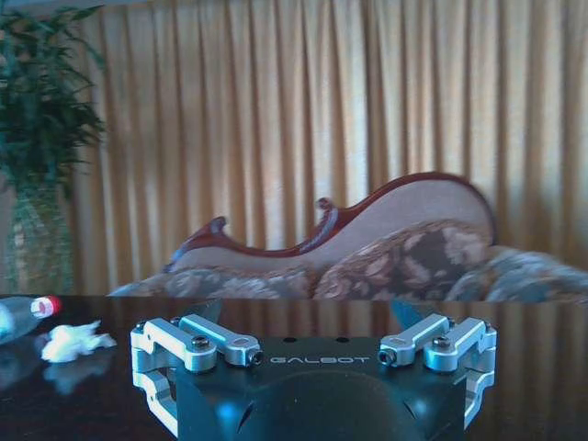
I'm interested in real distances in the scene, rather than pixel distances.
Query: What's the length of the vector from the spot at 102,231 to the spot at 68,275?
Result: 66 cm
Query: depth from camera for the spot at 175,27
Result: 244 cm
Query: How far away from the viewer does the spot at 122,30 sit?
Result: 250 cm
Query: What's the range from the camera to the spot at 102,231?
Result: 266 cm
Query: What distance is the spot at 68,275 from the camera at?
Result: 205 cm
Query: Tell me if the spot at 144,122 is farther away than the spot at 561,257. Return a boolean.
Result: true
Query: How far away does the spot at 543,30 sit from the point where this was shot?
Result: 209 cm
